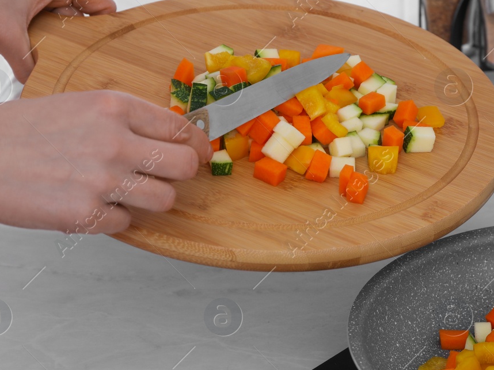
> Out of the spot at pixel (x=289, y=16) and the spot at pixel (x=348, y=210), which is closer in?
the spot at pixel (x=348, y=210)
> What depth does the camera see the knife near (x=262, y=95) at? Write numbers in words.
thirty-five inches
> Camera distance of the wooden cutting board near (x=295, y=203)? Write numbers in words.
thirty-four inches
